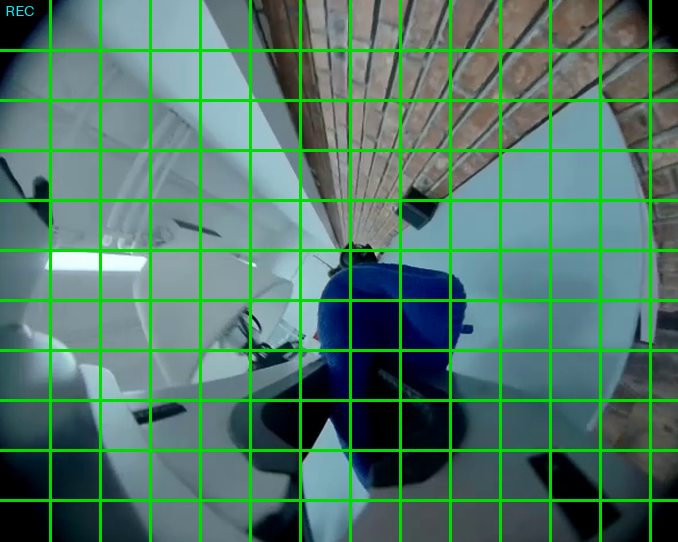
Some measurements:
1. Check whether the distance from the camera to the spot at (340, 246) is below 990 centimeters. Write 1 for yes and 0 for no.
1
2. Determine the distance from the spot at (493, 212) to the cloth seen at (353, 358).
Just about 32.8 centimeters.
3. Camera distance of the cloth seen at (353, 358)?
Estimated at 8.7 centimeters.
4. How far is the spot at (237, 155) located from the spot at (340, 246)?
I get 313.5 centimeters.
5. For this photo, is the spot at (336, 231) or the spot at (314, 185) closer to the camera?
The spot at (314, 185) is in front.
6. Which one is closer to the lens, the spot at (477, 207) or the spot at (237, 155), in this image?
It looks like the spot at (477, 207) is nearer.
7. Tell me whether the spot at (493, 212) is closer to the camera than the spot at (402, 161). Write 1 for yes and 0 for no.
1
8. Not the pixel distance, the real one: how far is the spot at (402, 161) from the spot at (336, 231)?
Roughly 222.8 centimeters.
